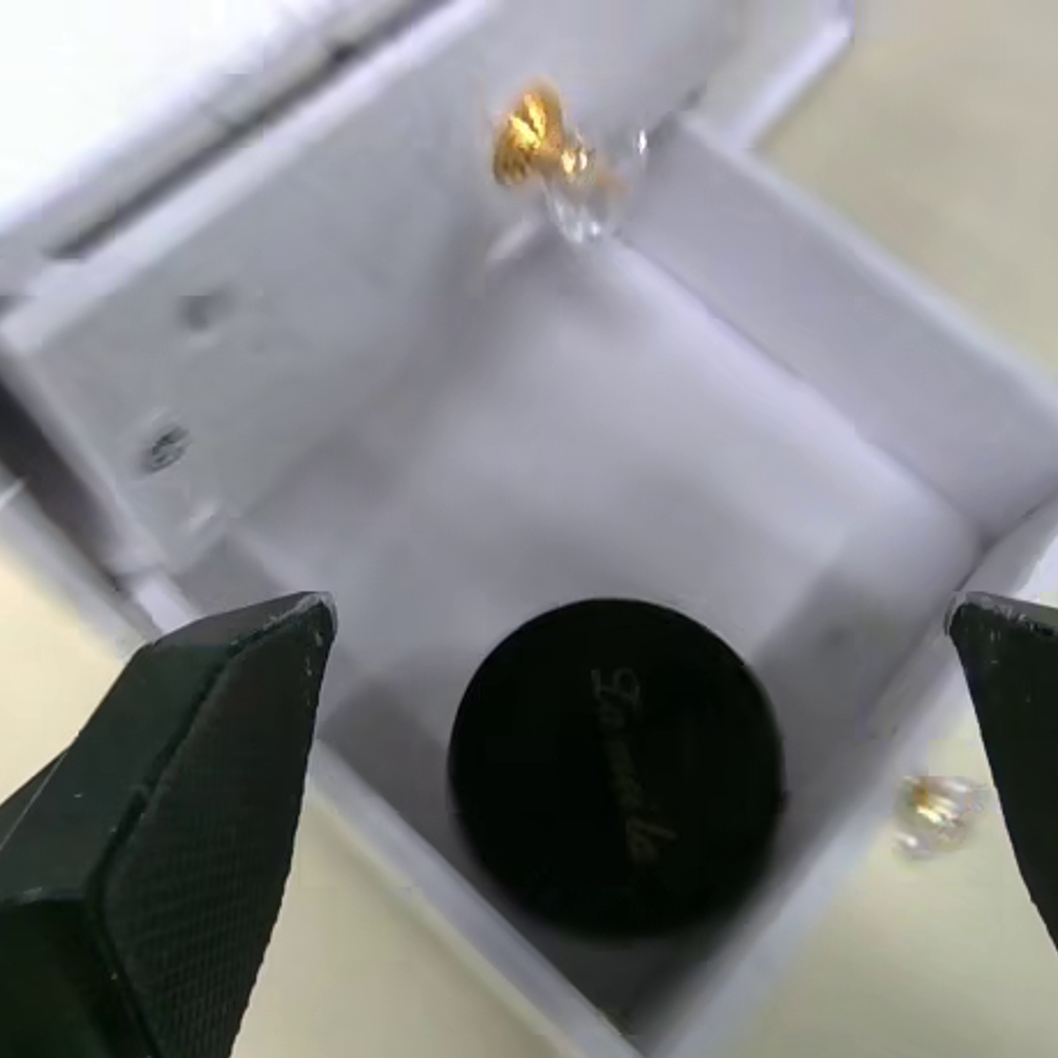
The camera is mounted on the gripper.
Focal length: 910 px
How far off is the drawer knob at (587, 179) from whoever took this picture? Tell me briefly.

14.7 centimeters, roughly.

Give me the width of the black-lidded compact at (613, 763), please. Tell me briefly.

Close to 5.0 centimeters.

